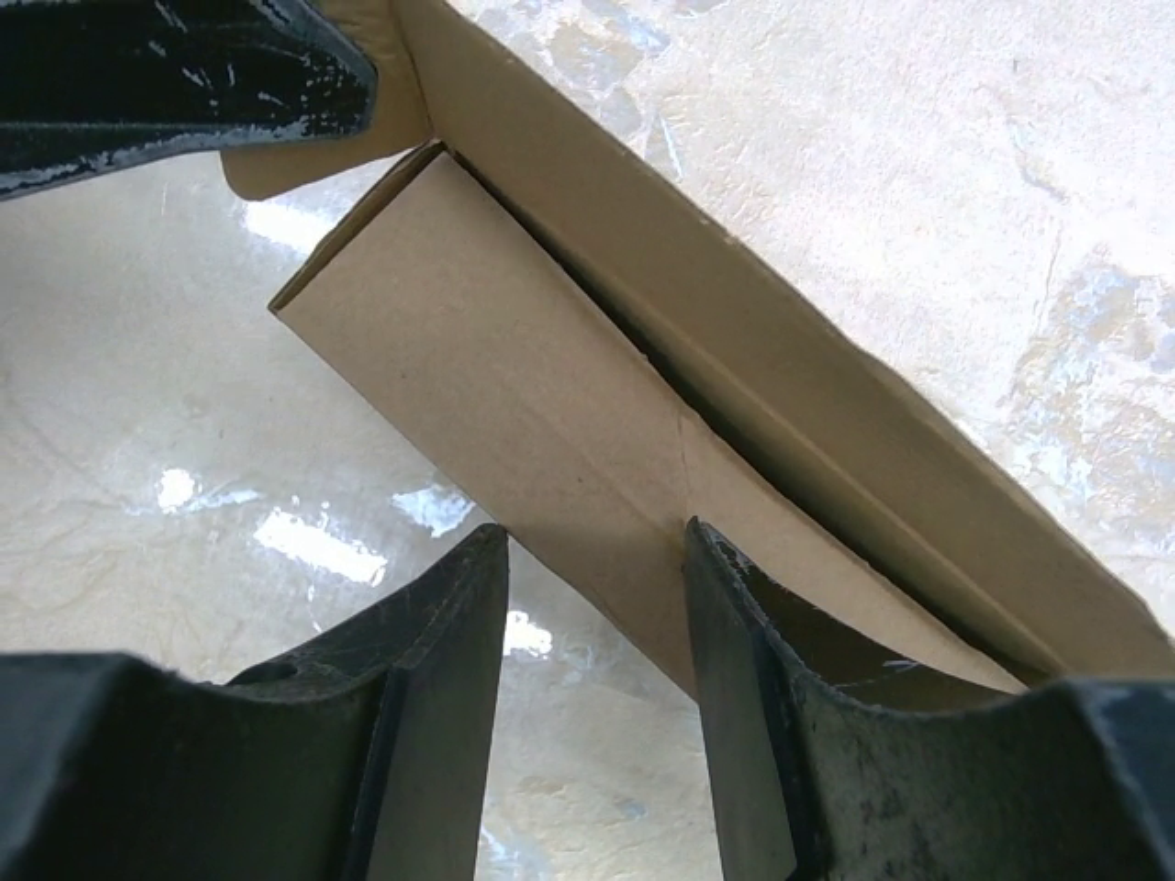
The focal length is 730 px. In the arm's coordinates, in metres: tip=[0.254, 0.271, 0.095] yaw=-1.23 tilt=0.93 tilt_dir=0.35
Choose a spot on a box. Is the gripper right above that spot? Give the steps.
Box: pixel (474, 292)
Spot straight below the gripper: (595, 538)
Gap right in the image ≈ -0.025 m
Gap up in the image ≈ 0.049 m
Image right, in the arm's axes = (cos(yaw), sin(yaw)) = (cos(-1.23), sin(-1.23)) = (0.334, -0.942)
Image up, in the arm's axes = (-sin(yaw), cos(yaw)) = (0.942, 0.334)
Move = gap right * image right + gap up * image up = -0.025 * (0.334, -0.942) + 0.049 * (0.942, 0.334) = (0.038, 0.040) m
New position = tip + move = (0.254, 0.271) + (0.038, 0.040) = (0.292, 0.311) m
Length of the move = sqrt(0.038^2 + 0.040^2) = 0.055 m
Lined up (within 0.02 m)? 0.055 >= 0.02, so no
